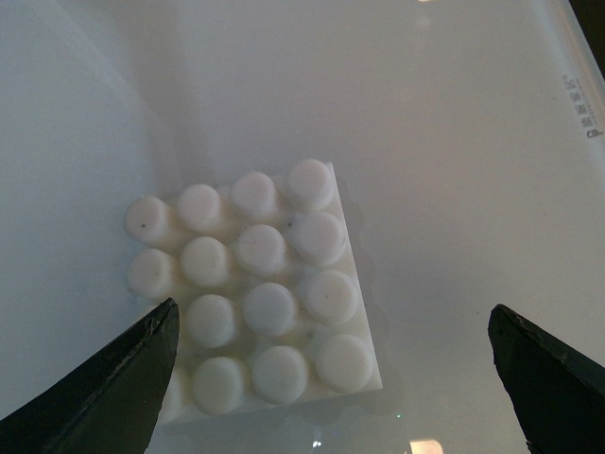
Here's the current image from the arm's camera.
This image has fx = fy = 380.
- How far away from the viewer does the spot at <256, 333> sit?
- 18.1cm
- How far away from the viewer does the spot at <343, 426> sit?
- 18.7cm
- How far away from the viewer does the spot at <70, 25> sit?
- 29.9cm
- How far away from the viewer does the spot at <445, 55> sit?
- 24.7cm
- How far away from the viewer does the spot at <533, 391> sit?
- 8.3cm
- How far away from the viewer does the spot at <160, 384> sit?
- 8.9cm
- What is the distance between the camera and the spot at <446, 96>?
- 23.8cm
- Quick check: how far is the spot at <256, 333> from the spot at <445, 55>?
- 21.3cm
